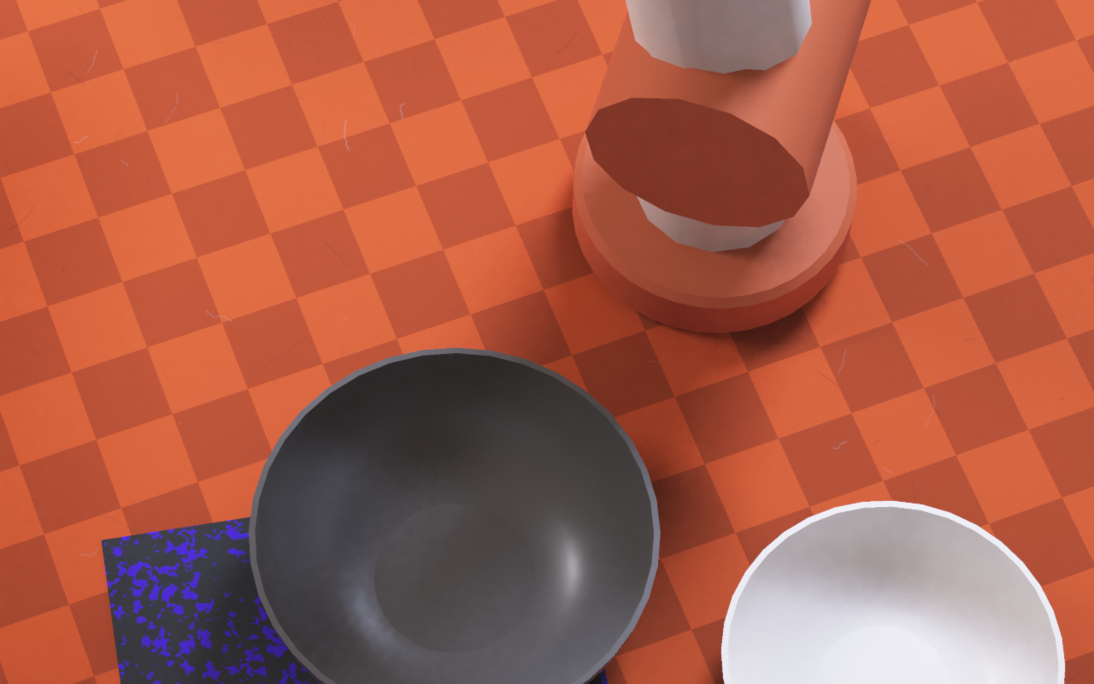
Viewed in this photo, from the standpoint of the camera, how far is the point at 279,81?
1.858 metres

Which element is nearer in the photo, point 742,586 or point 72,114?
point 742,586

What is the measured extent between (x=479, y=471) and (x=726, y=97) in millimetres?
244

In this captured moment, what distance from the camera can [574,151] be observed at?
1843 mm

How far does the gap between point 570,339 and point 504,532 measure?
11.3 centimetres

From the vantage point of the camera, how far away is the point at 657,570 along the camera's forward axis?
173.9cm

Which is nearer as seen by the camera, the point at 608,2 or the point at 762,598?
the point at 762,598

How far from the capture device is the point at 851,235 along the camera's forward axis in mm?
1825

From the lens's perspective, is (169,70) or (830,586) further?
(169,70)

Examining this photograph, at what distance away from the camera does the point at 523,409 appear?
68.53 inches

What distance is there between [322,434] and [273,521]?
0.051m

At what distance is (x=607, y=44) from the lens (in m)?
1.873

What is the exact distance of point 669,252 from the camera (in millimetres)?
1778

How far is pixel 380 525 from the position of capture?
1740 millimetres

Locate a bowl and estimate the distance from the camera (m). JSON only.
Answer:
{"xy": [454, 526], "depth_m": 1.742}

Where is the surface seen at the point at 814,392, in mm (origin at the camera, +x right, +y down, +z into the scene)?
(134, 25, 1784)

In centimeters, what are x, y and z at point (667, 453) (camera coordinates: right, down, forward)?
(6.0, 5.5, 176.7)

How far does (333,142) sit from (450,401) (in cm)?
17.7
